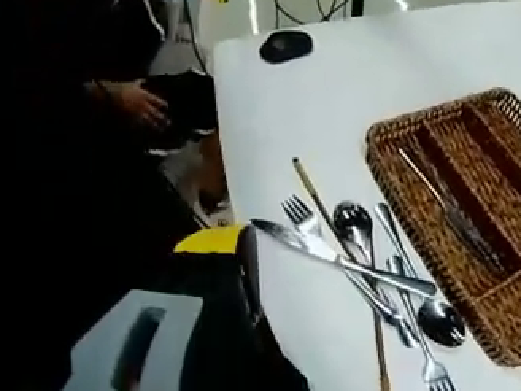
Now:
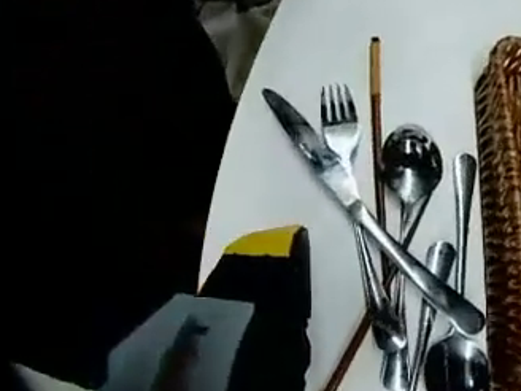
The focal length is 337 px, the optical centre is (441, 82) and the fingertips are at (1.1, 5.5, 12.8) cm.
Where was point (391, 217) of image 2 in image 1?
[357, 256]
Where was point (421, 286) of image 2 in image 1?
[394, 283]
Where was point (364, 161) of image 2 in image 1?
[328, 233]
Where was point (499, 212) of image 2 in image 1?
[411, 226]
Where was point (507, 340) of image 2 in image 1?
[451, 289]
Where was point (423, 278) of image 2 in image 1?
[392, 279]
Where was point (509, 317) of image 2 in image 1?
[444, 277]
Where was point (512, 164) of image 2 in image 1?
[404, 200]
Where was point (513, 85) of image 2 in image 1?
[389, 149]
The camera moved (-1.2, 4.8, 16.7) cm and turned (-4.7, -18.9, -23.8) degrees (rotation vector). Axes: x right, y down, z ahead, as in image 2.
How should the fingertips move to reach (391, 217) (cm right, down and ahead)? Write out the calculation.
Match in image 1: (357, 256)
Lens distortion: too large to triangulate
Estimated depth: about 21.8 cm
Right of the camera: about -3.5 cm
Down from the camera: about 9.3 cm
From the fingertips = (right, down, depth) - fingertips = (-3.5, 9.3, 21.8) - (1.1, 5.5, 12.8) = (-4.6, 3.8, 9.0) cm
Between the fingers? no
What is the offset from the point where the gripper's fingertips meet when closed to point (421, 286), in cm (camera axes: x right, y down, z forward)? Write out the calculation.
Match in image 1: (394, 283)
Lens distortion: too large to triangulate
Estimated depth: about 18.4 cm
Right of the camera: about -1.3 cm
Down from the camera: about 12.9 cm
From the fingertips = (right, down, depth) - fingertips = (-1.3, 12.9, 18.4) - (1.1, 5.5, 12.8) = (-2.4, 7.4, 5.6) cm
Between the fingers? no
